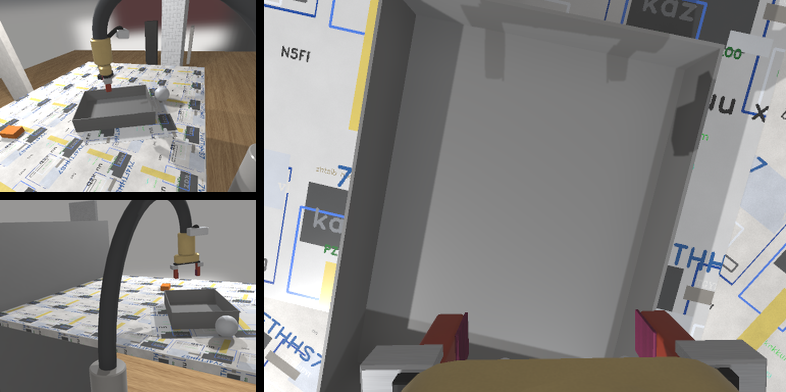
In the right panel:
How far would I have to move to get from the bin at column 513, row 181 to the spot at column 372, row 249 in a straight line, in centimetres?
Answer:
12.9
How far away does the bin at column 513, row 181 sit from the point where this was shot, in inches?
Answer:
11.8
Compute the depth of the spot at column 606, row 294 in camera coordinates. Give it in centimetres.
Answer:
30.5
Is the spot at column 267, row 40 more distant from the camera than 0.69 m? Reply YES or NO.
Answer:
NO
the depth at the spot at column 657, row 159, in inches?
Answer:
11.5
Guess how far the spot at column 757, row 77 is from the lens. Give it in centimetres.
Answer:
28.5
